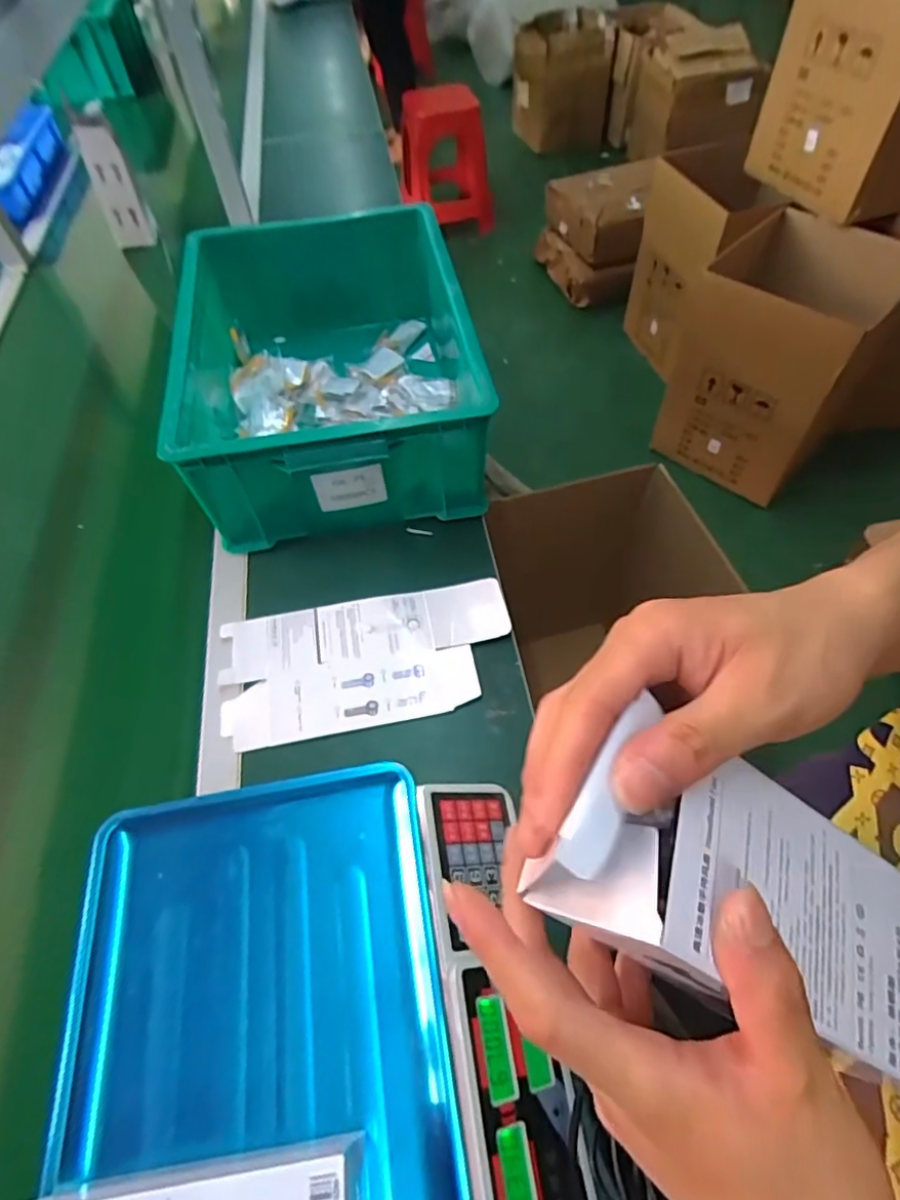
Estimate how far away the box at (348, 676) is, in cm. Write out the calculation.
Opposite edges: (218, 685), (512, 627)
Physical span ≈ 32.4 cm
Apparent span = √((512 - 218)² + (685 - 627)²) = 300 px
Focal length ≈ 590 px
Depth = focal length · physical span / apparent span = 590 · 32.4 / 300 = 63.7 cm
